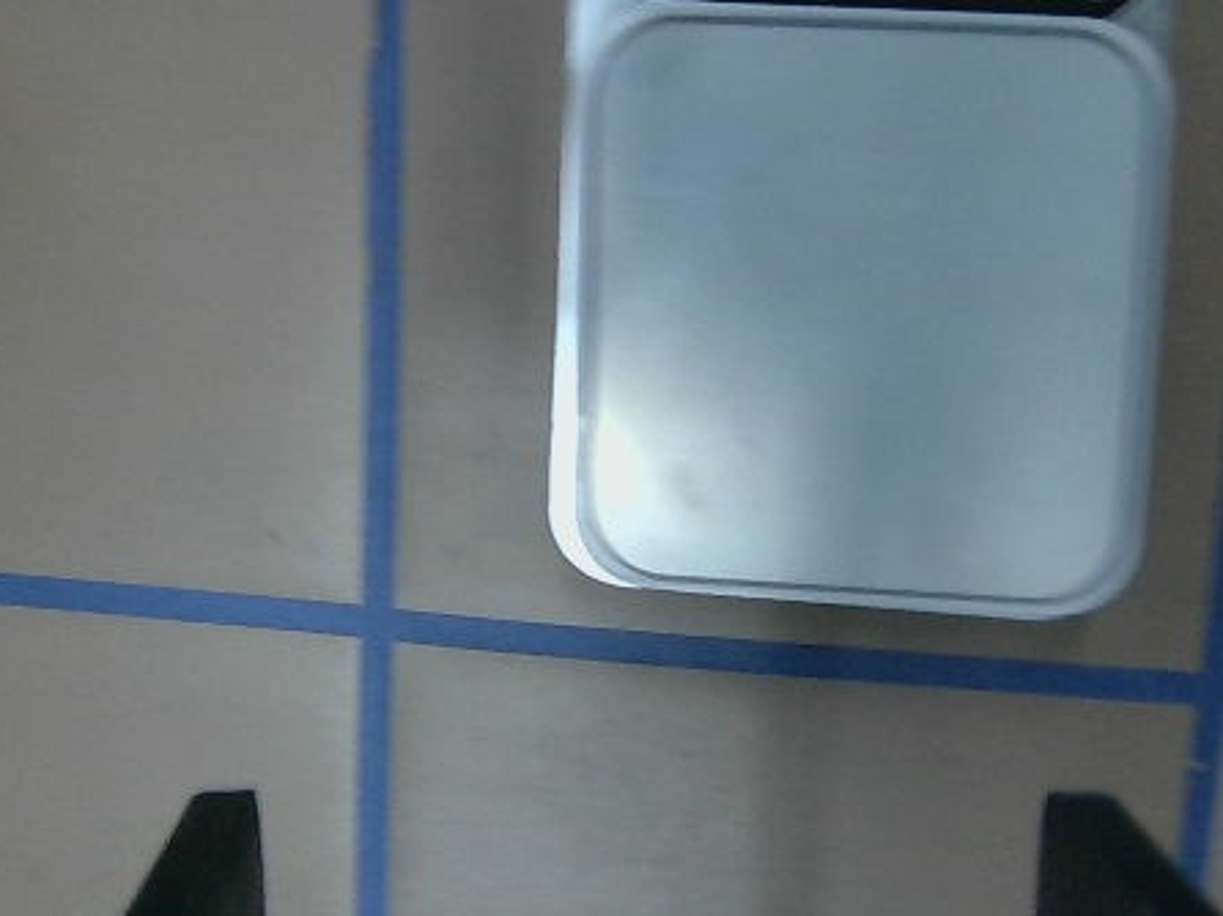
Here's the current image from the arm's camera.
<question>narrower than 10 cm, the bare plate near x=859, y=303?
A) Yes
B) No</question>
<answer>B)</answer>
